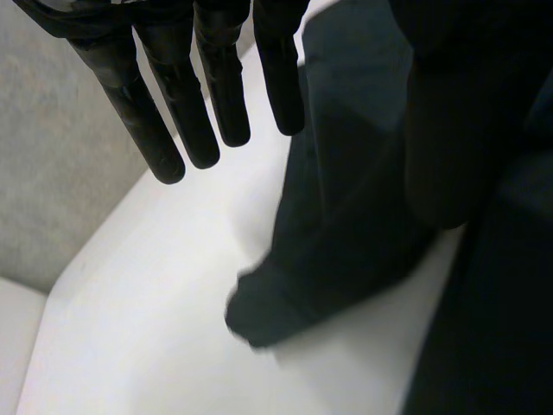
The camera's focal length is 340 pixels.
Q: Tell me if point (15, 261) is beyond 100 centimetres from the camera.
A: no
Q: What's the z-distance of point (114, 189) from the camera? Measure in centimetres.
A: 58.1
Q: If I drew a straight line from point (241, 220) to point (114, 189), how long would it be? Measure in centimetres.
A: 40.1
Q: What is the distance between the camera and point (18, 346)? Measure in centimetres.
A: 45.6
Q: What is the distance between the camera and point (241, 220)? Measure in centimetres.
A: 27.2
